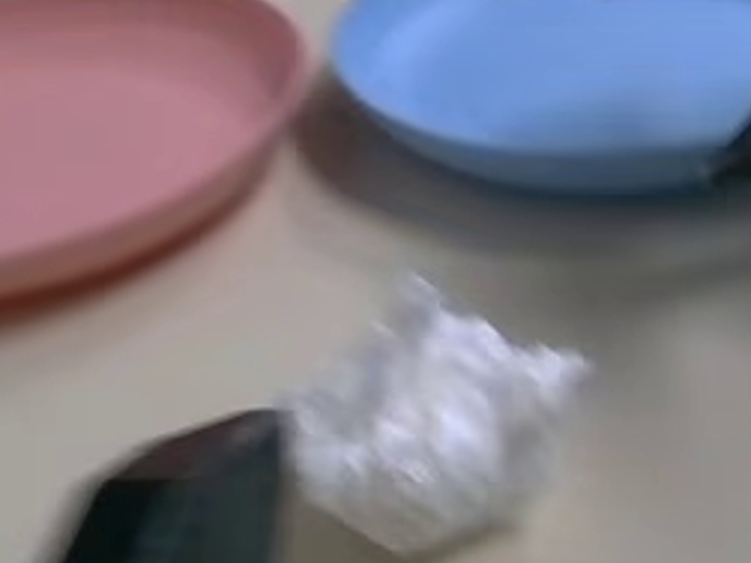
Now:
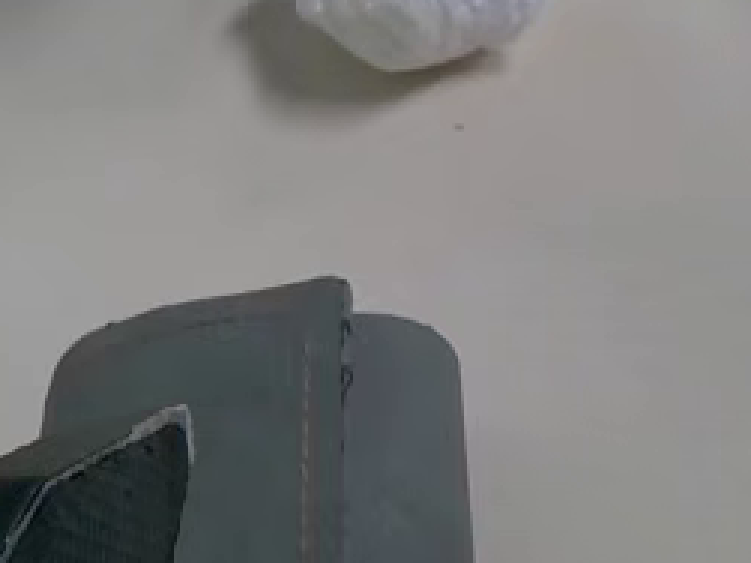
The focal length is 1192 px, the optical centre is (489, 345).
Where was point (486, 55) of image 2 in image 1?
[496, 530]
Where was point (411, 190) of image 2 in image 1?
out of view
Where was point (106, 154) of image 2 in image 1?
out of view
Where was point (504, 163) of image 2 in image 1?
out of view
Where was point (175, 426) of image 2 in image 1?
on the gripper
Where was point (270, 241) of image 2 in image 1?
out of view
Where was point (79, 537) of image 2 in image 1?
on the gripper
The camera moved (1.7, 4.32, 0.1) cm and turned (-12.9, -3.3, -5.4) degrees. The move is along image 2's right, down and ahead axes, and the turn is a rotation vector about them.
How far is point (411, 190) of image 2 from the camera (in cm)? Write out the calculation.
In image 1: out of view, so can't triangulate
Depth: about 23.3 cm
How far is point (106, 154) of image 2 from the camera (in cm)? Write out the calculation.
In image 1: out of view, so can't triangulate
Depth: about 24.9 cm
